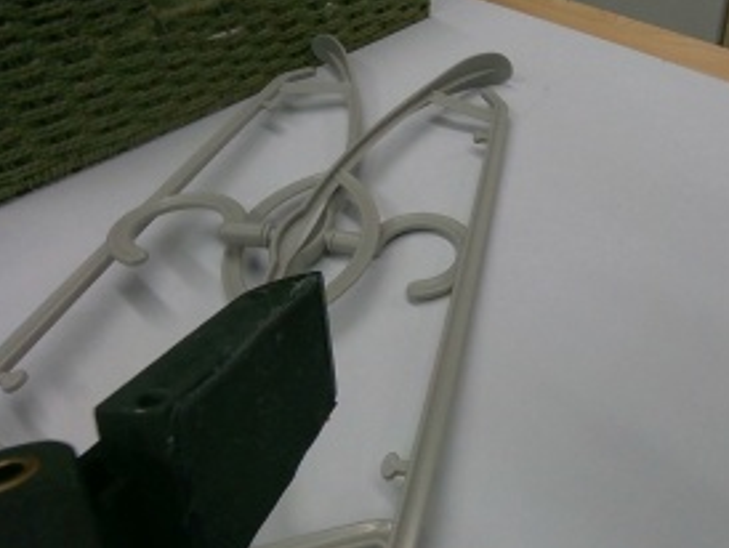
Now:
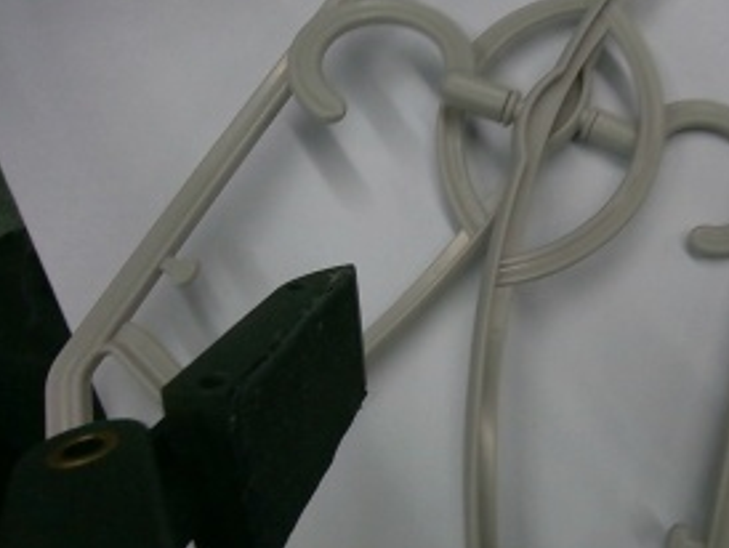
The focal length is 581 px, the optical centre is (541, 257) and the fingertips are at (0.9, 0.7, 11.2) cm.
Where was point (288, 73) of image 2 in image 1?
[108, 243]
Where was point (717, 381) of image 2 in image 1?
[429, 371]
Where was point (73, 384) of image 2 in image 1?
out of view
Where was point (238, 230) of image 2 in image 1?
[65, 358]
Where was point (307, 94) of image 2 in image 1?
[119, 250]
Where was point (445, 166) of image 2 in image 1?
[227, 282]
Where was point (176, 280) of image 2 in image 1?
[6, 386]
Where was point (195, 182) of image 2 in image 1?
[28, 320]
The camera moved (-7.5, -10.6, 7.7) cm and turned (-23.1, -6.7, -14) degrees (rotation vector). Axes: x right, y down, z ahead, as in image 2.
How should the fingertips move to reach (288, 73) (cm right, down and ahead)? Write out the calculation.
Same point in image 1: (108, 243)
Lens distortion: small
Corrected for the turn = (108, 243) rotated by (23.1, 6.7, 14) degrees = (204, -101)
Shift in y = -101 − 73 = -174 px
Pixels from centre = -101 − 257 = -358 px
Depth = (focal length × move down − pixels from centre × move ahead) ÷ shift = (581 × (-10.6) − (-358) × 7.7) ÷ (-174) = (-6158.6 − (-2756.6)) ÷ (-174) = -3402 ÷ (-174) = 19.6 cm
Right of the camera = (x − centre x) × depth ÷ focal length = (288 − 541) × 19.6 ÷ 581 = -8.5 cm
Down from the camera = (y − centre y) × depth ÷ focal length = (73 − 257) × 19.6 ÷ 581 = -6.2 cm
Offset = (right, down, depth) − fingertips = (-8.5, -6.2, 19.6) − (0.9, 0.7, 11.2) = (-9.4, -6.9, 8.4) cm
Between the fingers? no
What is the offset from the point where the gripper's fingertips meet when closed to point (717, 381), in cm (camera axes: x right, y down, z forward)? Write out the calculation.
Same point in image 1: (429, 371)
Lens distortion: small
Corrected for the turn = (429, 371) rotated by (23.1, 6.7, 14) degrees = (502, 113)
Shift in y = 113 − 381 = -268 px
Pixels from centre = 113 − 257 = -144 px
Depth = (focal length × move down − pixels from centre × move ahead) ÷ shift = (581 × (-10.6) − (-144) × 7.7) ÷ (-268) = (-6158.6 − (-1108.8)) ÷ (-268) = -5049.8 ÷ (-268) = 18.8 cm
Right of the camera = (x − centre x) × depth ÷ focal length = (717 − 541) × 18.8 ÷ 581 = 5.7 cm
Down from the camera = (y − centre y) × depth ÷ focal length = (381 − 257) × 18.8 ÷ 581 = 4.0 cm
Offset = (right, down, depth) − fingertips = (5.7, 4.0, 18.8) − (0.9, 0.7, 11.2) = (4.8, 3.3, 7.6) cm
Between the fingers? no
